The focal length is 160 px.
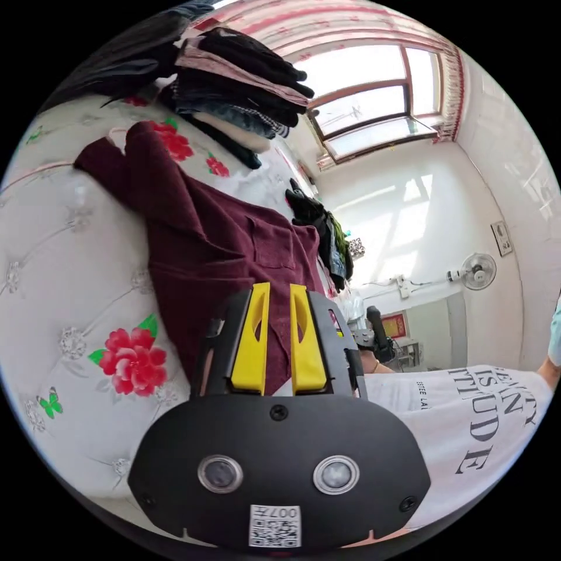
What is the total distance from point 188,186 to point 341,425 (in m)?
0.381

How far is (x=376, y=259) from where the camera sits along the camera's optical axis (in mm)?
2164

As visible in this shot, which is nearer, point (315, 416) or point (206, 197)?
point (315, 416)

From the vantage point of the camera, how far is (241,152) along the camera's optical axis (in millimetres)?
507

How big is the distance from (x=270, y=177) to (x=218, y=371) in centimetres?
95.8

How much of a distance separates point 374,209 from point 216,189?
8.423 feet

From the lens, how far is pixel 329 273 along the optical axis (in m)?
1.160

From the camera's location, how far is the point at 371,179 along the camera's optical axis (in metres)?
2.130

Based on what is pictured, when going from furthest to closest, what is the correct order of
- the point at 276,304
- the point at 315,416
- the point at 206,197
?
1. the point at 276,304
2. the point at 206,197
3. the point at 315,416

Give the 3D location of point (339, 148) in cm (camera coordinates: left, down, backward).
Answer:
(-85.9, -206.5, -188.3)

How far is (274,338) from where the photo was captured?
39.0 cm

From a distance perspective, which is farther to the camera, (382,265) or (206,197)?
(382,265)

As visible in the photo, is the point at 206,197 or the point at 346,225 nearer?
the point at 206,197

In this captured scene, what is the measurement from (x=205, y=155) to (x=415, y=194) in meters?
2.883

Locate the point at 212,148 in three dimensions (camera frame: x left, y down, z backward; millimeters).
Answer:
(229, -451, -398)

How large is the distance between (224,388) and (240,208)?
44.7 centimetres

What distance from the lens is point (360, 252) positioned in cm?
225.5

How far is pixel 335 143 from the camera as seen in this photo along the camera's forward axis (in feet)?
6.308

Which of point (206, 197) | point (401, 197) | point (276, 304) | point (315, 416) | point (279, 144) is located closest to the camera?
point (315, 416)

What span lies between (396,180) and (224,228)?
2.964 metres

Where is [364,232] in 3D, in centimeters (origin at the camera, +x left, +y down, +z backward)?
(-124.8, -81.4, -225.1)

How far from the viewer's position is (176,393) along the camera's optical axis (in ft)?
0.565

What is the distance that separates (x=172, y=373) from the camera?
18.1 centimetres
